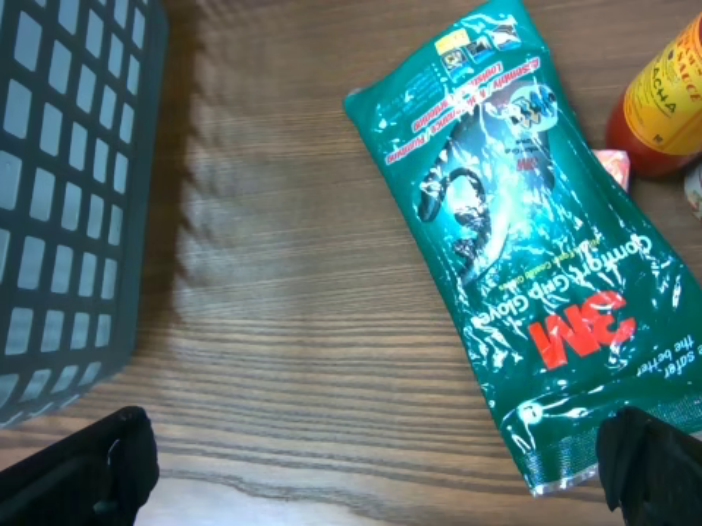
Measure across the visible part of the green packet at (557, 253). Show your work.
Actual size ≈ 12.7 cm
Edge pixels: (453, 322), (633, 205)
Apparent size = √((633 - 453)² + (322 - 205)²) = 215 px
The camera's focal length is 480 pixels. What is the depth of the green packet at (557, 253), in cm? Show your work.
Distance from the camera = focal length × actual size / apparent size = 480 × 12.7 / 215 = 28.4 cm
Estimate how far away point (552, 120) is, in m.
0.287
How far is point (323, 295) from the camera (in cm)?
34.1
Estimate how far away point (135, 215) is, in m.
0.347
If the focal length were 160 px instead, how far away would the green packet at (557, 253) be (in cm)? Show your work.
Distance from the camera = focal length × actual size / apparent size = 160 × 12.7 / 215 = 9.5 cm
